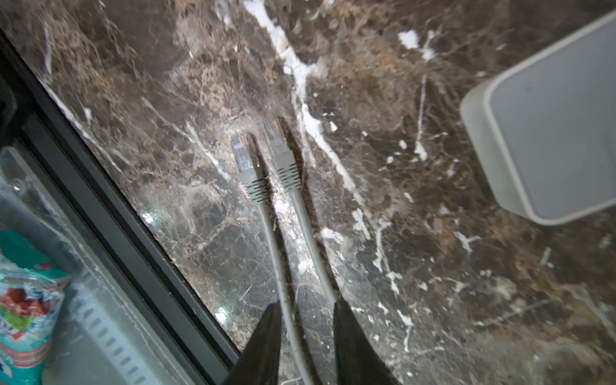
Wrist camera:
The segment joining the surface at (116, 368) and the surface at (407, 137) has a length of 31.8 centimeters.
The depth of the surface at (319, 23) is 12.2 centimeters.
The surface at (179, 15) sits 13.7 centimeters from the camera.
From the viewpoint of this photo, the surface at (198, 272) is 17.2 centimeters away.
In the real scene, the surface at (319, 23) and the surface at (198, 272) are separated by 18.4 centimeters, point to point.
The distance between the camera and the surface at (121, 354) comes out to 20.2 centimeters.
